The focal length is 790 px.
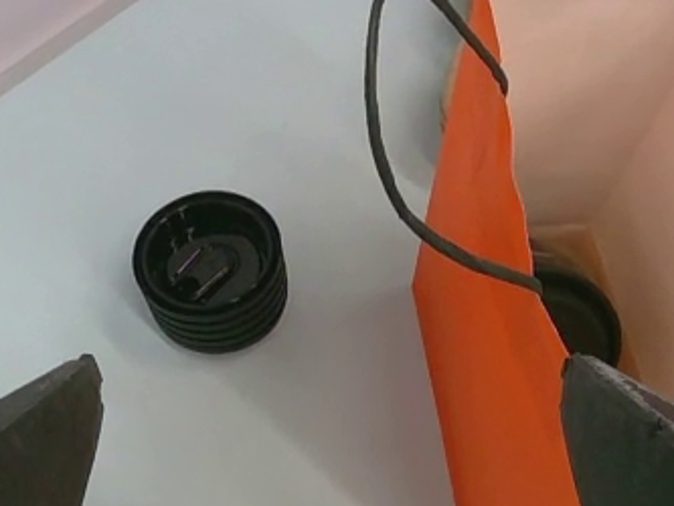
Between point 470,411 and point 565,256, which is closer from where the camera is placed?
point 470,411

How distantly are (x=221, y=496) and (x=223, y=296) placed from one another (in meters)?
0.121

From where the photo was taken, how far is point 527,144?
1.339 feet

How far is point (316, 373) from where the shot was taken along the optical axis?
1.665 feet

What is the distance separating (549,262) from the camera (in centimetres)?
41.3

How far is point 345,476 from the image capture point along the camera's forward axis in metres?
0.475

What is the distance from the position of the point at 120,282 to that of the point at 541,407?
13.44 inches

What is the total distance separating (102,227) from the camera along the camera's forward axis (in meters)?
0.562

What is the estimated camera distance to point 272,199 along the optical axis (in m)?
0.573

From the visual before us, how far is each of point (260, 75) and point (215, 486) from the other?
0.322 metres

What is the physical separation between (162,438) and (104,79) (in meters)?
0.299

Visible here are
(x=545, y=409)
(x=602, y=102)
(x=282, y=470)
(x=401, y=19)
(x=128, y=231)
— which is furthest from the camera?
(x=401, y=19)

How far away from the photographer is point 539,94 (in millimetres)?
368

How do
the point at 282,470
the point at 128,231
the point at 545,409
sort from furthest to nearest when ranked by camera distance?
the point at 128,231
the point at 282,470
the point at 545,409

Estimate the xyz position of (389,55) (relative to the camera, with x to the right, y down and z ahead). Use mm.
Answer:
(42, -158, 641)

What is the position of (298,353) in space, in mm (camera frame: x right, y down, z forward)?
(-25, 66, 515)

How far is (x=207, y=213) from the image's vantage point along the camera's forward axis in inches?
19.79

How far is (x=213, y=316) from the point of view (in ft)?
1.516

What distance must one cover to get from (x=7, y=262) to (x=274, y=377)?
0.207m

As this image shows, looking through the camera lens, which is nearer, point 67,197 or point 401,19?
point 67,197

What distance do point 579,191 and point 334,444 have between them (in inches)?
8.32

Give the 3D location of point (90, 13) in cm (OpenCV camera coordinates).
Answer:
(-20.7, -20.1, 66.9)
